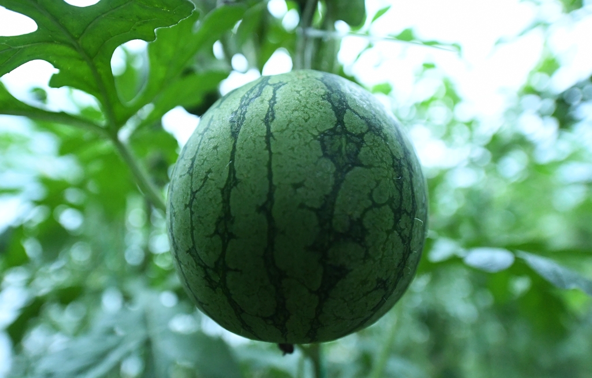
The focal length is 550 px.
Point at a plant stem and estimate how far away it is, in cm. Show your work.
Location: (140, 175)
Edge pixels: (113, 135), (165, 211)
Size in the image = sqrt((165 - 113)^2 + (211 - 135)^2) = 92 px
Physical size: about 7.1 cm
Distance = focal length * physical size / size in the image = 550 * 7.1 / 92 = 42.4 cm
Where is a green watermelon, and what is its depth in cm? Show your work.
Location: (298, 209)
Edge pixels: (276, 342), (319, 73)
Size in the image = sqrt((319 - 276)^2 + (342 - 73)^2) = 272 px
Physical size: about 14.8 cm
Distance = focal length * physical size / size in the image = 550 * 14.8 / 272 = 29.9 cm
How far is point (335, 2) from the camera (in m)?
0.43
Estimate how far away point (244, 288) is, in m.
0.30
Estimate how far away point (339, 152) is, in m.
0.30
